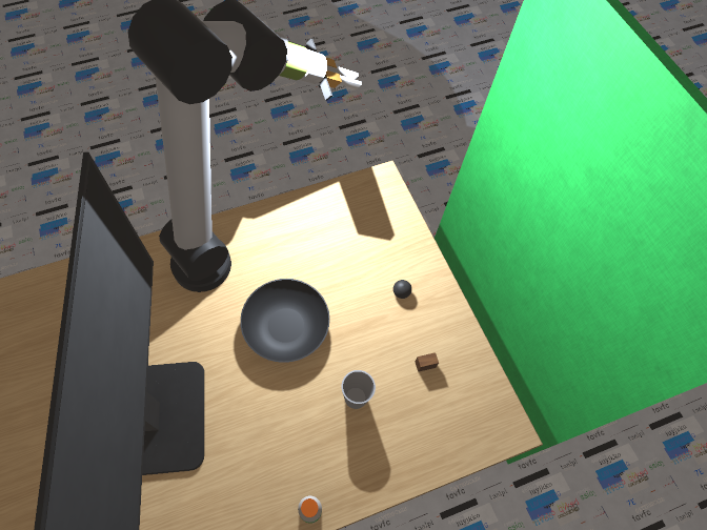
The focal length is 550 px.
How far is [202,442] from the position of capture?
42.63 inches

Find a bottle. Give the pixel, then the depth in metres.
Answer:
(309, 509), 0.952 metres

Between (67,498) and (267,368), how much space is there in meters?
0.56

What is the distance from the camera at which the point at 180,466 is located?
1.06 meters

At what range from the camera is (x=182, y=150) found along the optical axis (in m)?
0.89

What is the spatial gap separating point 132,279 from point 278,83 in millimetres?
2077

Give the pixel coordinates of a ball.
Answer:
(402, 289)

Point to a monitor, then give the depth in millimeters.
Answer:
[112, 380], 819 millimeters

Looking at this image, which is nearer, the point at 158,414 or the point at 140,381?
the point at 140,381

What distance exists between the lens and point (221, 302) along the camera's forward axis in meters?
1.23

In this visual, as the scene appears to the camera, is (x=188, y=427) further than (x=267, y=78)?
Yes

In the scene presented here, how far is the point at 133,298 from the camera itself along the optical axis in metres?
0.95

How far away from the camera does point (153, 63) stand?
2.472ft

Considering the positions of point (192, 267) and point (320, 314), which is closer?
point (192, 267)

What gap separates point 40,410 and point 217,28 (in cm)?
83.9

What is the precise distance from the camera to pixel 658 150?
3.083 feet

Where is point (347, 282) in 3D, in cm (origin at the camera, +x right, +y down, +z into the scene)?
(-1.5, 4.0, 127.1)

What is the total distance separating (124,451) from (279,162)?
1.90 meters

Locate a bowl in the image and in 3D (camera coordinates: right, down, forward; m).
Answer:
[284, 320], at (-0.155, 0.123, 1.216)

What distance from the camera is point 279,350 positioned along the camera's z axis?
1.18 m

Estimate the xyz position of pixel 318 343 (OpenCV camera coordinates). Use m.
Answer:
(-0.077, 0.167, 1.167)
